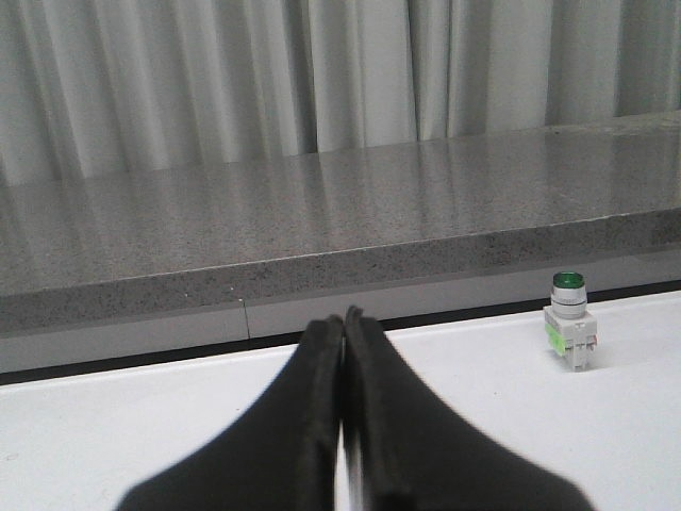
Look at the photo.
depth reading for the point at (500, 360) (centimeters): 48
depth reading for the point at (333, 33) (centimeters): 106
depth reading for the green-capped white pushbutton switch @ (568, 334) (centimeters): 44
